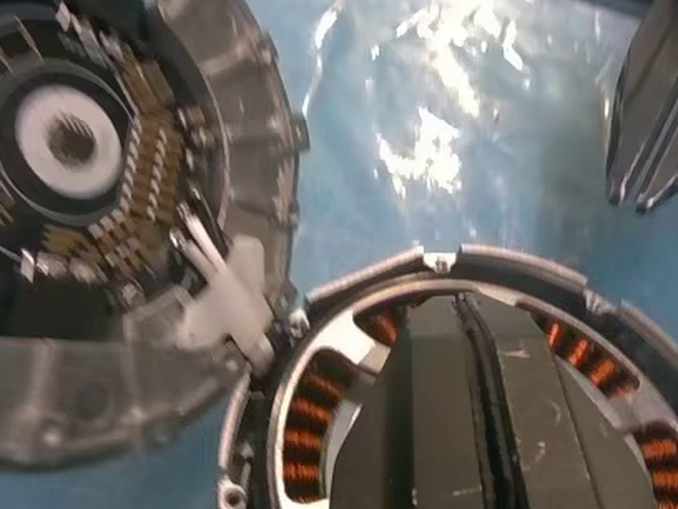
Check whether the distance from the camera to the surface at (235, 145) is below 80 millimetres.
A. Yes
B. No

B.

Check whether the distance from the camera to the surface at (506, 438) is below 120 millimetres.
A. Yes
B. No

A.

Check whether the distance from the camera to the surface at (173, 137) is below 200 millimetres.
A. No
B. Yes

B.

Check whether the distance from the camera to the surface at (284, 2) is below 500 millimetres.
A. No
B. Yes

B.

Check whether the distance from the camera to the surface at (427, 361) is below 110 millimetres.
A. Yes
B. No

A.

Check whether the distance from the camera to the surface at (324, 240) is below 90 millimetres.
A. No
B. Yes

A.

